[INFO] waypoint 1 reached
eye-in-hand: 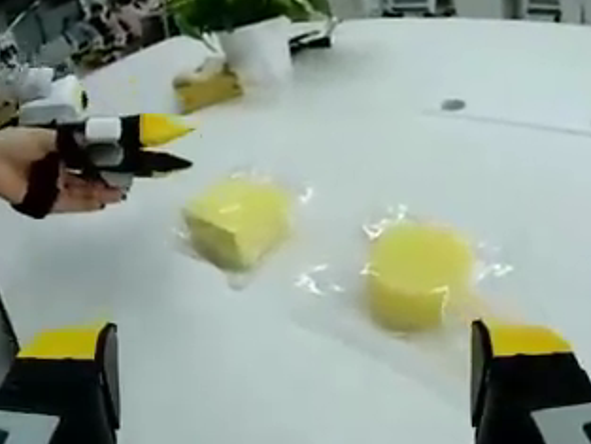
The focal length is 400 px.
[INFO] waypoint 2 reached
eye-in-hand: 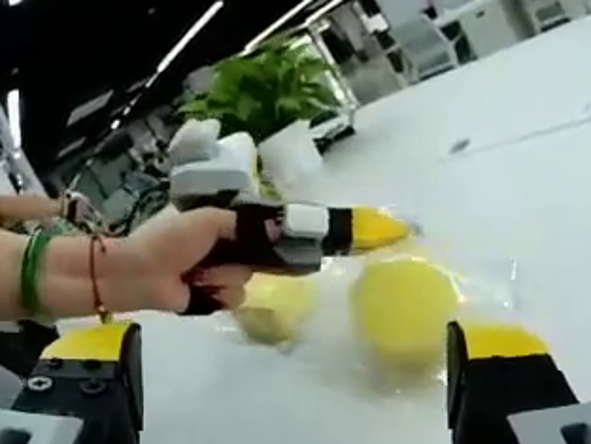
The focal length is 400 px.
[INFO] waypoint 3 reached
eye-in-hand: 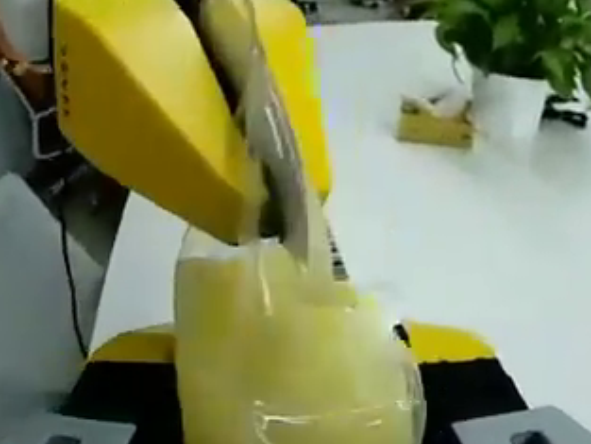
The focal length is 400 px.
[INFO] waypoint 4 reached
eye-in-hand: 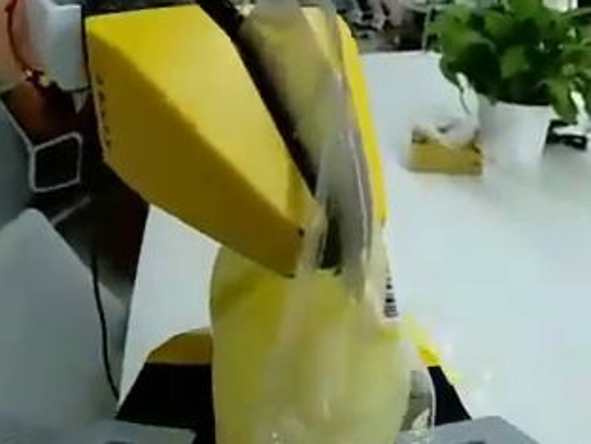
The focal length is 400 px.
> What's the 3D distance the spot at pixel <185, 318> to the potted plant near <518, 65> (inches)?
22.7 in
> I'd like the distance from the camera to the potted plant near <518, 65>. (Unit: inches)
19.8 in
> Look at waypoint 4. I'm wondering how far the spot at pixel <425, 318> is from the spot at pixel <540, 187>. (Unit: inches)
14.7 in
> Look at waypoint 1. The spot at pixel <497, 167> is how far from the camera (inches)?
15.3 in
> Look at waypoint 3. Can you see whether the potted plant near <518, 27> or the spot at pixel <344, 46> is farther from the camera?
The spot at pixel <344, 46>
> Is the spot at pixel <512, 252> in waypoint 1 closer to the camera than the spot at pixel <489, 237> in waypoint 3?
Yes
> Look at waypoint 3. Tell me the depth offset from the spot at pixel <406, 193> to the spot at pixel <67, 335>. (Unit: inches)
-7.5 in
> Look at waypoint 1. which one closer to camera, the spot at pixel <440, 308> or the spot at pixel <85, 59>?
The spot at pixel <440, 308>
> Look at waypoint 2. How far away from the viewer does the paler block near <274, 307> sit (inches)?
15.6 in
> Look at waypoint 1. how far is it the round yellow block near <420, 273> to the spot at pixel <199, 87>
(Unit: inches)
24.0 in
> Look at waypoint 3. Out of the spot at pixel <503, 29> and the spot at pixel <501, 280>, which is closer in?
The spot at pixel <501, 280>
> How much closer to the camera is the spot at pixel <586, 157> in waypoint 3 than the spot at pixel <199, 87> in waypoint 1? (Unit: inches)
5.9 in
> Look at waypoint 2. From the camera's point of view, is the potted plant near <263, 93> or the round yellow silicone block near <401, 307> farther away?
The potted plant
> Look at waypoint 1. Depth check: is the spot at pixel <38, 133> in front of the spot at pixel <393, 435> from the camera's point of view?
No
